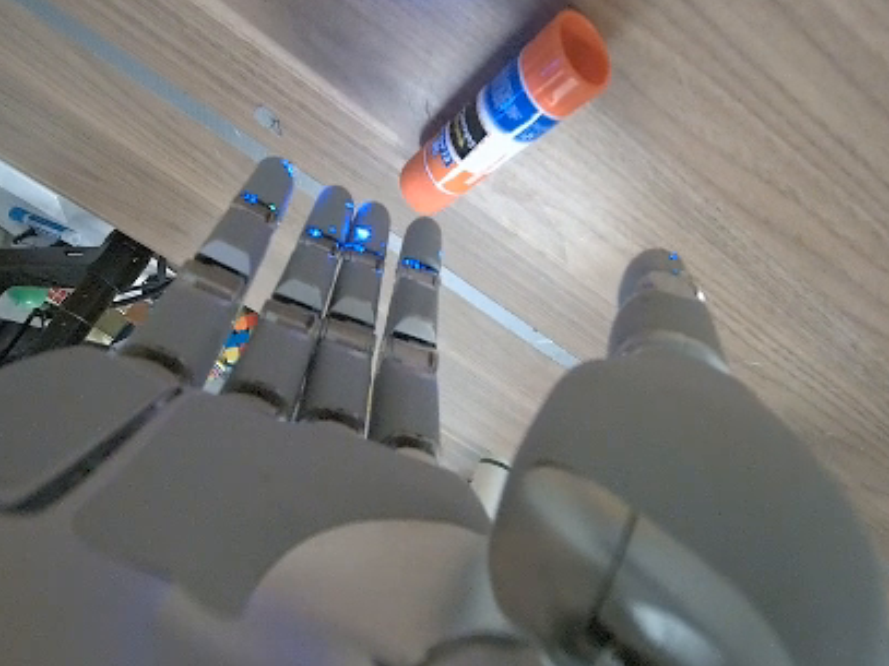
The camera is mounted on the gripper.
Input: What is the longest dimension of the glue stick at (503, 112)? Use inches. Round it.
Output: approx. 4 in
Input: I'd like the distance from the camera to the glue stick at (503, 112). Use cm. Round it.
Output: approx. 18 cm
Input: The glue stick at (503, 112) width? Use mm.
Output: approx. 26 mm
